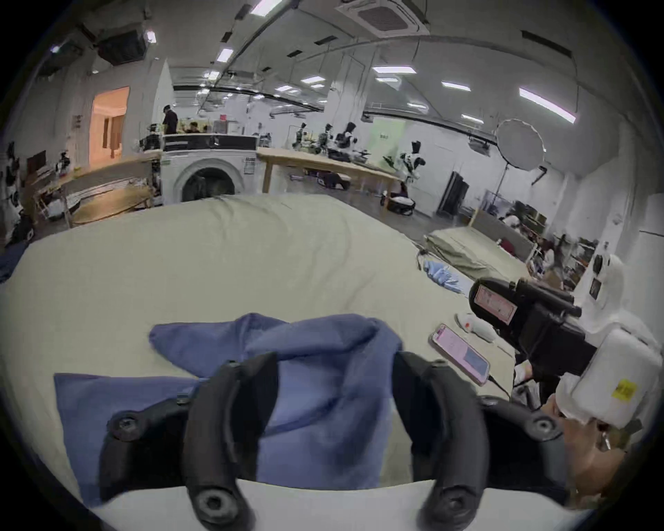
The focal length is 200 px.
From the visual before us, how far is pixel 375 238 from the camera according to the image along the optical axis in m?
0.724

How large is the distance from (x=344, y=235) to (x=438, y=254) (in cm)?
112.7

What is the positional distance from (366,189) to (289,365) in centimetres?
500.9

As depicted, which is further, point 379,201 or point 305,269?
point 379,201

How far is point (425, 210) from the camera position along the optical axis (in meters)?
4.422

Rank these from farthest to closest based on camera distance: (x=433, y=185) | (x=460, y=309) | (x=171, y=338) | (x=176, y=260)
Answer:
(x=433, y=185), (x=460, y=309), (x=176, y=260), (x=171, y=338)

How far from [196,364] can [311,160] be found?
1412 millimetres

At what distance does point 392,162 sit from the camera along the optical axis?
3545 millimetres

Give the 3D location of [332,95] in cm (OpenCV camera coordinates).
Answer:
(1.5, -563.8, 489.8)

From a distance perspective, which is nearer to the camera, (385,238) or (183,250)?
(183,250)

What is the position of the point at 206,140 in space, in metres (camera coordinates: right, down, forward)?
(-0.693, -0.697, 0.798)

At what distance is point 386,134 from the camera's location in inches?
165.50

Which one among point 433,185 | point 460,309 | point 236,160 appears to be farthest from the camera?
point 433,185

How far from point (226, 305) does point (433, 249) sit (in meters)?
1.556

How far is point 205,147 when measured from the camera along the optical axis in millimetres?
814

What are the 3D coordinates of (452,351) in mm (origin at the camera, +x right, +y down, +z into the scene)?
(248, 176, 335)

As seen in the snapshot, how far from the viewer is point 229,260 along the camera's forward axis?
0.404 m

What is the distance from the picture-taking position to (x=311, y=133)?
578.2 cm

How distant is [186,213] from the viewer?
547mm

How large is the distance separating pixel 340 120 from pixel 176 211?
660.3 centimetres

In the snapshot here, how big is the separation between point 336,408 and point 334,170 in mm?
1599

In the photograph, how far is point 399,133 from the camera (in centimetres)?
395.6

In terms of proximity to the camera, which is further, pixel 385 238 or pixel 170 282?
pixel 385 238
